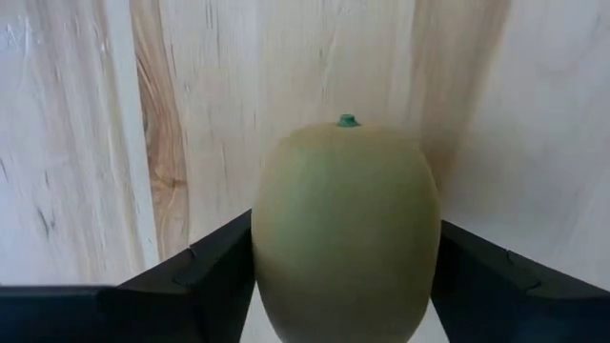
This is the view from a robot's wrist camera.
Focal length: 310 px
Which is more close to camera, the spot at pixel (463,261) or the spot at pixel (413,73)?
A) the spot at pixel (413,73)
B) the spot at pixel (463,261)
-> B
Not the pixel distance, the real one: how far is the spot at pixel (31,87) from the spot at pixel (464,211)?
A) 9cm
B) 17cm
C) 5cm
-> B
Work out how far the spot at pixel (498,20) is from the camera's viewpoint.
A) 3cm
B) 6cm
C) 4cm
D) 10cm
-> D
closer to camera: the spot at pixel (377,325) or the spot at pixel (52,133)?
A) the spot at pixel (52,133)
B) the spot at pixel (377,325)
-> B
From the camera, how far is the spot at pixel (31,87)?
A) 17cm
B) 12cm
-> B
Please verify whether the lens is less than 20cm from the spot at pixel (464,211).
A) No
B) Yes
-> B
What's the 3D distance the spot at pixel (463,261) to the spot at pixel (498,20)?
A) 13cm
B) 8cm
-> B
